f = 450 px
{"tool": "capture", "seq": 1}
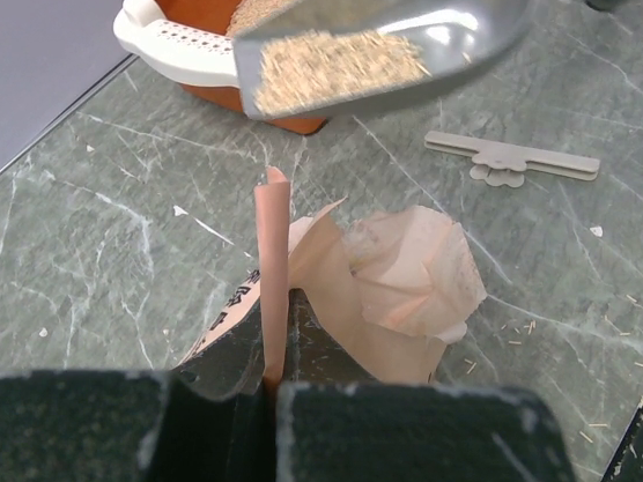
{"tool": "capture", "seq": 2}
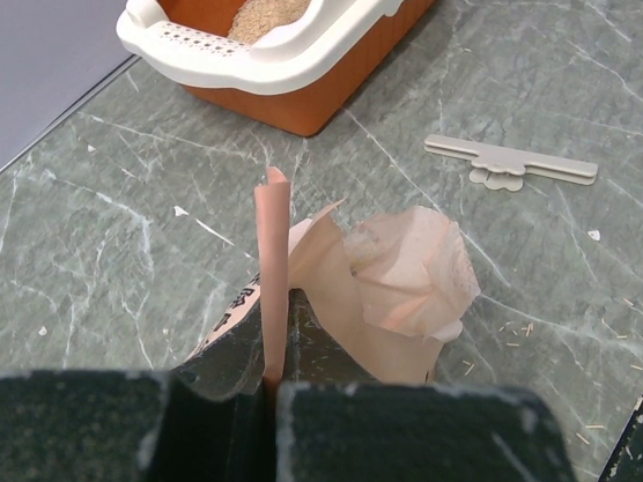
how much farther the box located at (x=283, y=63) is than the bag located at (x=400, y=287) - 17.9 centimetres
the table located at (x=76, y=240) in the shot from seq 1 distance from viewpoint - 48.9 centimetres
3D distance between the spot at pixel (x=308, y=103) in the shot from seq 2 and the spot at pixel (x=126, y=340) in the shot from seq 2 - 28.4 centimetres
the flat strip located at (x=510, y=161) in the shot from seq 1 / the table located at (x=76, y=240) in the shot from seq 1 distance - 44.9 centimetres
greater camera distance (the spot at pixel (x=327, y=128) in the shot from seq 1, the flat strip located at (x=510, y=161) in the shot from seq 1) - the spot at pixel (x=327, y=128) in the shot from seq 1
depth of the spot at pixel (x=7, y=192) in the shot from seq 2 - 56.5 centimetres
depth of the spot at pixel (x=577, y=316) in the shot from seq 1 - 33.0 centimetres
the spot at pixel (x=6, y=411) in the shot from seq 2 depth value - 3.2 centimetres
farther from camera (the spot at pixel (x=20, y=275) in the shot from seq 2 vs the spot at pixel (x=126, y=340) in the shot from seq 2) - the spot at pixel (x=20, y=275) in the shot from seq 2
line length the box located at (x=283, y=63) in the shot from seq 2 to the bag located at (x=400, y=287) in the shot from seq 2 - 26.0 centimetres
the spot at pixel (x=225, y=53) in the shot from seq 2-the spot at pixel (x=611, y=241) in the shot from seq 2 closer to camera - the spot at pixel (x=611, y=241) in the shot from seq 2
